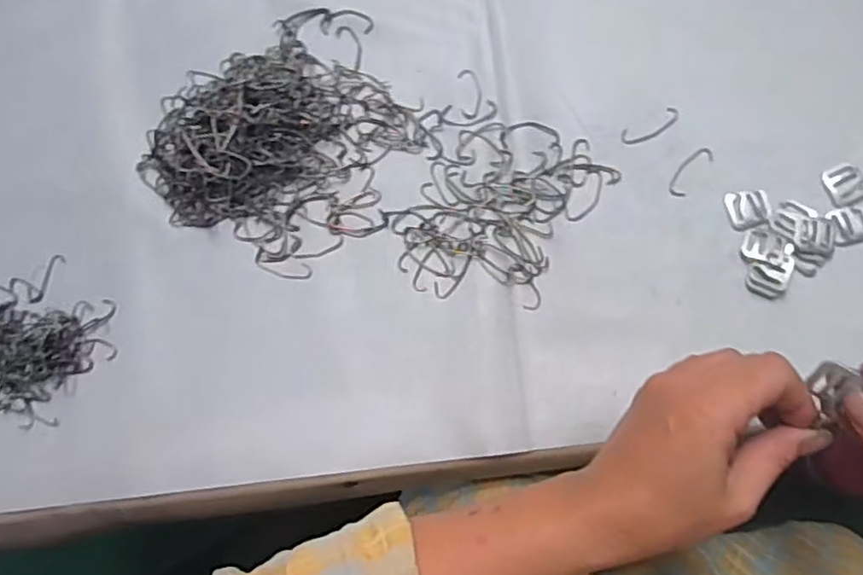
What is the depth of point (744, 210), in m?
0.413
